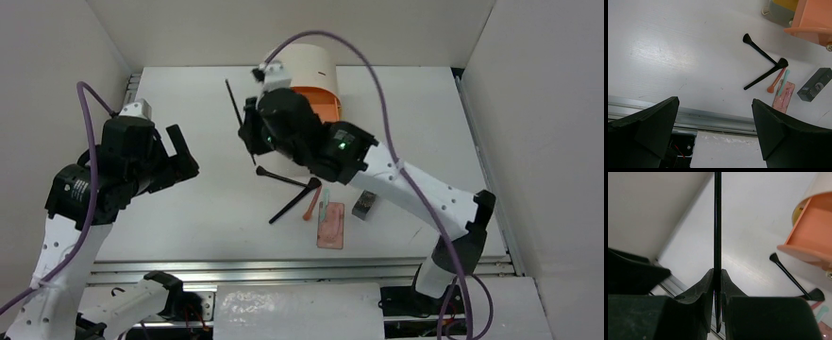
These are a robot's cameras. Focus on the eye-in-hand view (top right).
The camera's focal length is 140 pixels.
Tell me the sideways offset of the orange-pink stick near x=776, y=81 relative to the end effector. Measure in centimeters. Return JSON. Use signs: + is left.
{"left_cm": -20.9}

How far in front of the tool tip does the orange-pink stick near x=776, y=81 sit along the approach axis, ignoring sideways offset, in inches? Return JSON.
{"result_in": 9.8}

